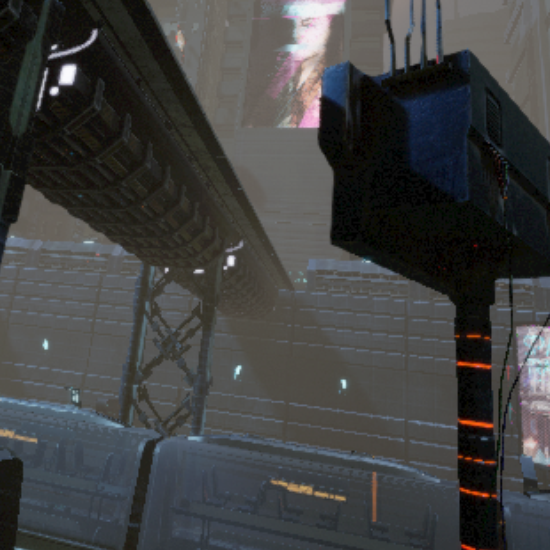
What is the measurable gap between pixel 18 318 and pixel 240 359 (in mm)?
14515

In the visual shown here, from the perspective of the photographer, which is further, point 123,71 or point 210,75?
point 210,75

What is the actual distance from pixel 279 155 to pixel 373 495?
108 feet

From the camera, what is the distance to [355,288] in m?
33.9

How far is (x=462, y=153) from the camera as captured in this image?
14.3ft

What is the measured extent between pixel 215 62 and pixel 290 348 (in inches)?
1680

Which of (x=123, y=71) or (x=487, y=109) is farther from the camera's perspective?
(x=123, y=71)

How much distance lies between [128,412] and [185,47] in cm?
4171

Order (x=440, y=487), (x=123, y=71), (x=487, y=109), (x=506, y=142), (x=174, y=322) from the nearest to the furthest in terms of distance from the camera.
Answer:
(x=487, y=109) → (x=506, y=142) → (x=123, y=71) → (x=440, y=487) → (x=174, y=322)

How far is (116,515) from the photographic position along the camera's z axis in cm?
1990

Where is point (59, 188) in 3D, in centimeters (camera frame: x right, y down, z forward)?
(-463, -183, 1148)

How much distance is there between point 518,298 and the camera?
32.6 meters

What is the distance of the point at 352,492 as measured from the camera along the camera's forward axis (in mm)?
31563

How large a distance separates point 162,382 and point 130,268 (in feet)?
23.5

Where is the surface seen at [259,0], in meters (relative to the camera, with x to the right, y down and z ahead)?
(-1.56, -29.15, 57.28)

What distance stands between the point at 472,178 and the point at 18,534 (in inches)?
618

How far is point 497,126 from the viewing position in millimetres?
4816

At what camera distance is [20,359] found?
34.8 m

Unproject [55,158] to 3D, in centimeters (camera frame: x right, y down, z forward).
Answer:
(-411, -216, 996)

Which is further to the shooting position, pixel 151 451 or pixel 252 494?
pixel 252 494

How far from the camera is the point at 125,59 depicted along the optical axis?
990 centimetres

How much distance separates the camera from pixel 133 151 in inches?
429

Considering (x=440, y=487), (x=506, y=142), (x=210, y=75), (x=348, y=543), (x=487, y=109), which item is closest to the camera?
(x=487, y=109)
